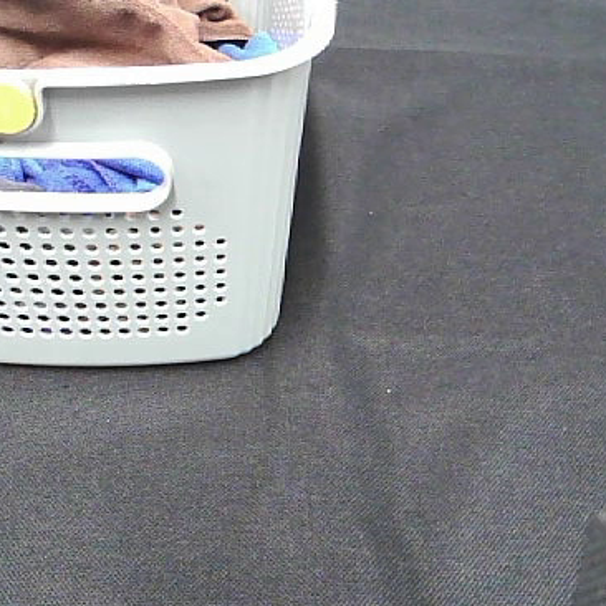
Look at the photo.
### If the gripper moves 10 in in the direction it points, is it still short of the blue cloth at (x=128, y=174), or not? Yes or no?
Yes

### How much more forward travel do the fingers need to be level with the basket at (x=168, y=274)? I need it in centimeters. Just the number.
29.7

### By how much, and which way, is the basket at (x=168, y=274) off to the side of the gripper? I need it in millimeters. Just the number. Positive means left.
39

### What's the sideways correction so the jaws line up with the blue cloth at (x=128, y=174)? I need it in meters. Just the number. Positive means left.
0.059

